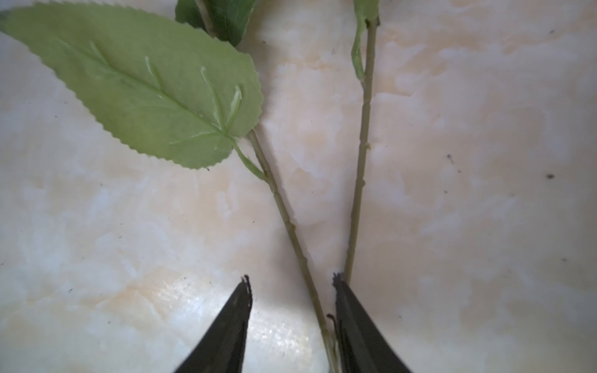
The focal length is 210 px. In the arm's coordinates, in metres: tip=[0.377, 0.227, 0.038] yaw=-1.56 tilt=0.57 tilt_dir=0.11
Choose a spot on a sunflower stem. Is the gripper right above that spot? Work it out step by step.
Sunflower stem: pixel (288, 225)
Spot straight below the gripper: (295, 282)
Offset right in the picture ≈ -0.004 m
Offset up in the picture ≈ 0.029 m
Picture right, in the arm's axes = (cos(yaw), sin(yaw)) = (cos(-1.56), sin(-1.56)) = (0.011, -1.000)
Picture up, in the arm's axes = (-sin(yaw), cos(yaw)) = (1.000, 0.011)
Move = offset right × picture right + offset up × picture up = -0.004 × (0.011, -1.000) + 0.029 × (1.000, 0.011) = (0.029, 0.004) m
Goal = tip + move = (0.377, 0.227) + (0.029, 0.004) = (0.406, 0.231) m
Length of the move = √(0.029² + 0.004²) = 0.029 m
Lined up (within 0.02 m)? 0.029 ≥ 0.02, so no
